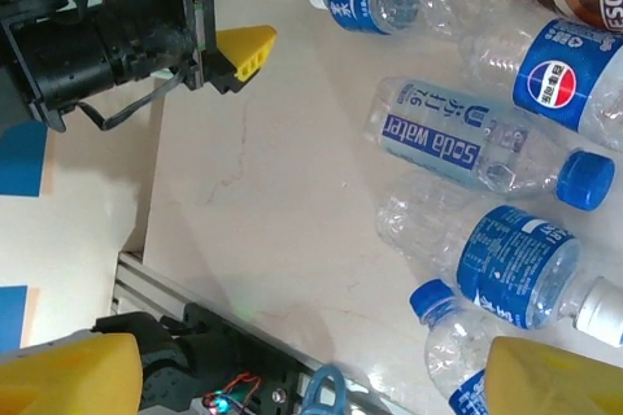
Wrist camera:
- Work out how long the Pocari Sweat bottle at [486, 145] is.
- 16.0 centimeters
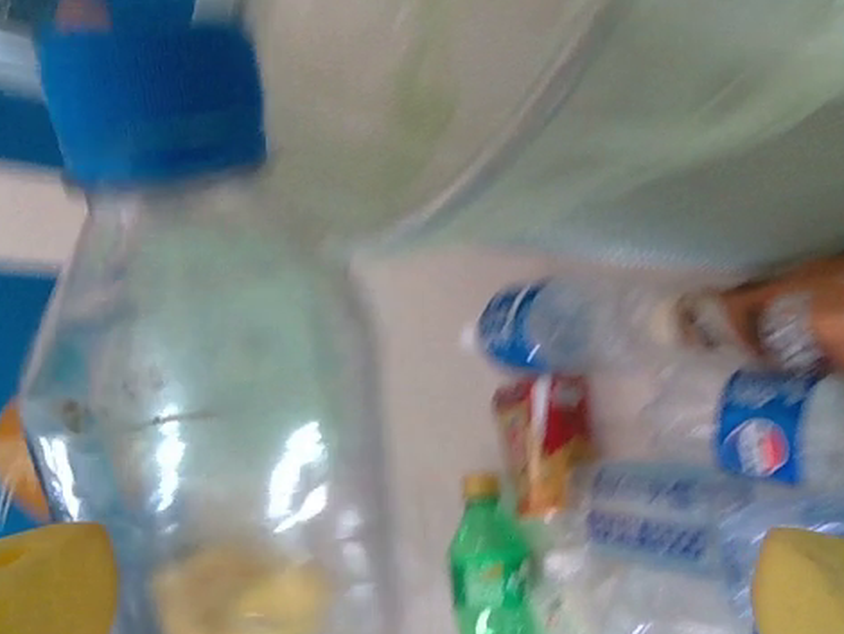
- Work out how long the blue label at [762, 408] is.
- 5.3 centimeters
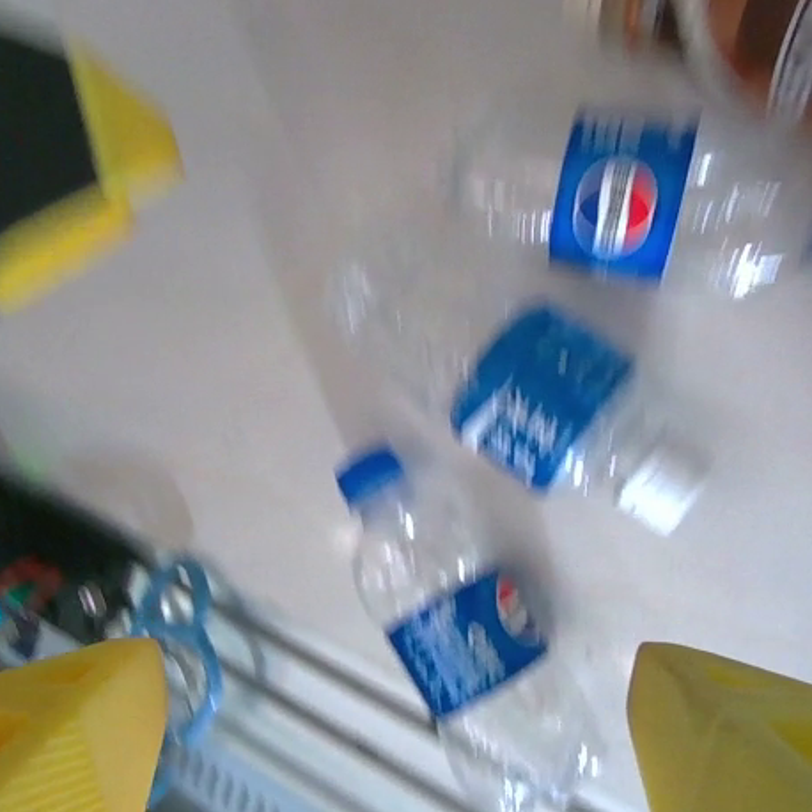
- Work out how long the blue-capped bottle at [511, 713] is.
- 16.7 centimeters
